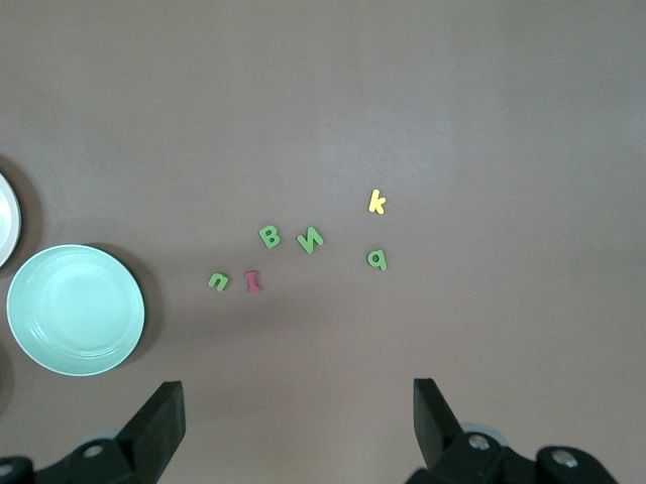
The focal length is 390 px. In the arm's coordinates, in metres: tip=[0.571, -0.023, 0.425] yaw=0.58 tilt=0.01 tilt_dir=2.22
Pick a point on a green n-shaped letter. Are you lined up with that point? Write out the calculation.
Green n-shaped letter: at (313, 236)
Spot straight below the gripper: (315, 253)
Gap right in the image ≈ -0.003 m
Gap up in the image ≈ 0.027 m
Image right, in the arm's axes = (cos(yaw), sin(yaw)) = (cos(0.58), sin(0.58)) = (0.836, 0.548)
Image up, in the arm's axes = (-sin(yaw), cos(yaw)) = (-0.548, 0.836)
Move = gap right · image right + gap up · image up = -0.003 · (0.836, 0.548) + 0.027 · (-0.548, 0.836) = (-0.017, 0.021) m
Target = tip + move = (0.571, -0.023) + (-0.017, 0.021) = (0.554, -0.002) m
Length of the move = √((-0.017)² + 0.021²) = 0.027 m
Lined up (within 0.02 m)? 0.027 ≥ 0.02, so no
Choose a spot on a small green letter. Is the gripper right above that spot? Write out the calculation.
Small green letter: at (375, 257)
Spot straight below the gripper: (315, 253)
Gap right in the image ≈ 0.091 m
Gap up in the image ≈ -0.007 m
Image right, in the arm's axes = (cos(yaw), sin(yaw)) = (cos(0.58), sin(0.58)) = (0.836, 0.548)
Image up, in the arm's axes = (-sin(yaw), cos(yaw)) = (-0.548, 0.836)
Move = gap right · image right + gap up · image up = 0.091 · (0.836, 0.548) + (-0.007) · (-0.548, 0.836) = (0.080, 0.044) m
Target = tip + move = (0.571, -0.023) + (0.080, 0.044) = (0.651, 0.021) m
Length of the move = √(0.080² + 0.044²) = 0.091 m
Lined up (within 0.02 m)? 0.091 ≥ 0.02, so no
